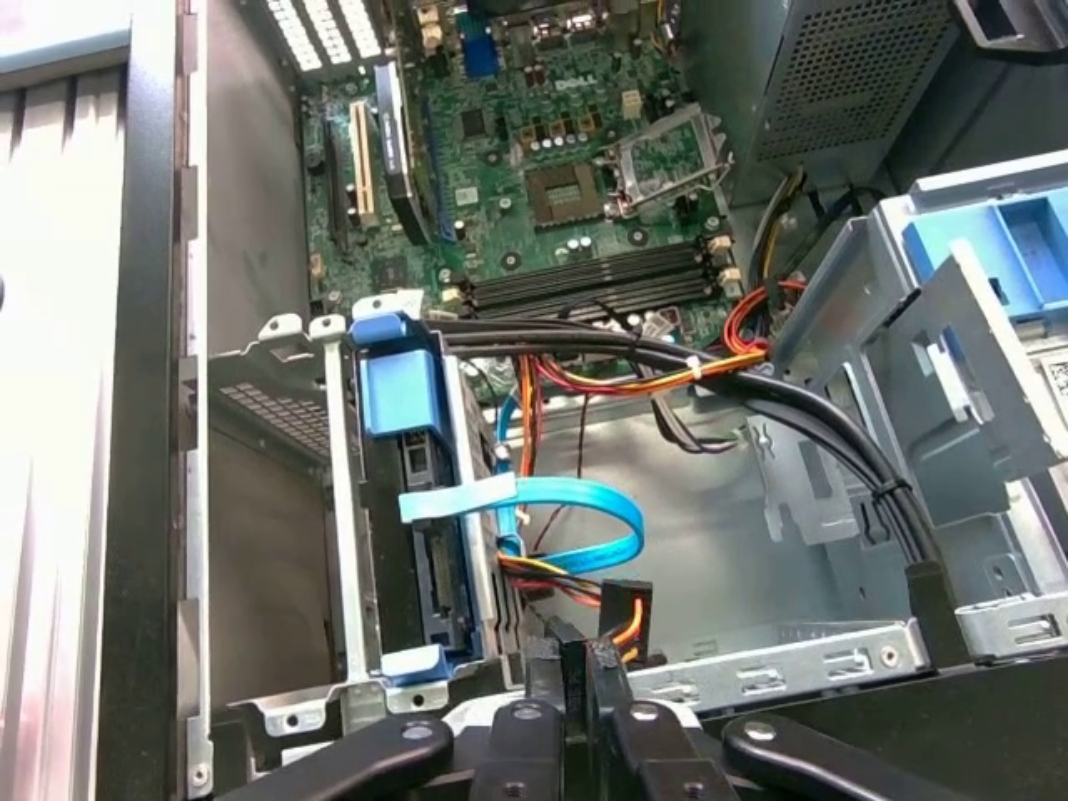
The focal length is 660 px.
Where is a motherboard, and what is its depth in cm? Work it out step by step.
Location: (524, 167)
Edges: (305, 149), (715, 185)
Span in the image = sqrt((715 - 305)**2 + (185 - 149)**2) = 412 px
True span ~ 25.8 cm
Depth = focal length * true span / span in the image = 660 * 25.8 / 412 = 41.3 cm
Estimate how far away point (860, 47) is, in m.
0.29
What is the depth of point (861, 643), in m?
0.17
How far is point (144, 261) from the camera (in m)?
0.22
